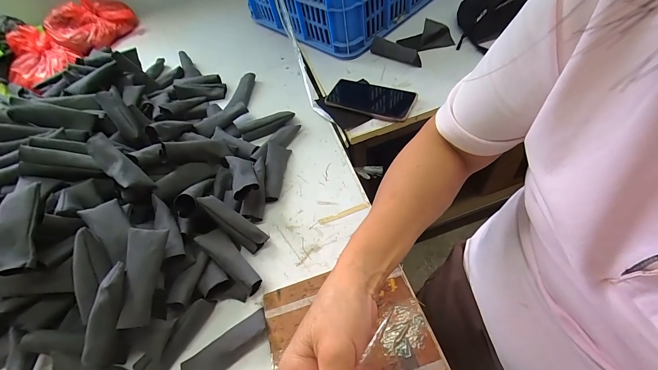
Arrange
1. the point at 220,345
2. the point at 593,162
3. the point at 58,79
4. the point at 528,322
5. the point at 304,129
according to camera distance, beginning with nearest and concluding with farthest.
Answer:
the point at 593,162
the point at 528,322
the point at 220,345
the point at 304,129
the point at 58,79

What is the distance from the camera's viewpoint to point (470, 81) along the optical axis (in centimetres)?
27.8

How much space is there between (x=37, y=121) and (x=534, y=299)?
0.724 metres

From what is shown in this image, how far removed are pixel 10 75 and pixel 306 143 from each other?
2.743 ft

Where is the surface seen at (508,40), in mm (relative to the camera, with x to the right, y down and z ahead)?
(142, -114, 230)

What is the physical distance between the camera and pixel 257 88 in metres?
0.666

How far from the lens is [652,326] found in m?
0.185

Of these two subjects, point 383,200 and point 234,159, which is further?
point 234,159

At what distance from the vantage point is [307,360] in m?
0.197

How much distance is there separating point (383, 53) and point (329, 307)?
56.3cm

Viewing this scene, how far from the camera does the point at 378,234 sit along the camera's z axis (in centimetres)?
25.8

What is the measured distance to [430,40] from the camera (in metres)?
0.613

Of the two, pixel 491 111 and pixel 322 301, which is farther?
pixel 491 111

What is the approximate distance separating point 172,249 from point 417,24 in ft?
2.304

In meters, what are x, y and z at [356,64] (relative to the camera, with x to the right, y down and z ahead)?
(0.058, -0.258, 0.625)

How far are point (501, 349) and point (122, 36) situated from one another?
1.186 meters

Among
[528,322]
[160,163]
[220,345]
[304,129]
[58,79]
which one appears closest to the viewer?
[528,322]

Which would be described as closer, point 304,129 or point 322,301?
point 322,301

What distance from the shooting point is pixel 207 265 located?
0.385 m

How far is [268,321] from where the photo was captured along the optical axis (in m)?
0.356

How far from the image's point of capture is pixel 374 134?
0.527 m

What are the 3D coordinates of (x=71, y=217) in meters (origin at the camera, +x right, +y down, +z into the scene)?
(-0.319, 0.041, 0.362)

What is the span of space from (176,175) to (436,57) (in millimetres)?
540
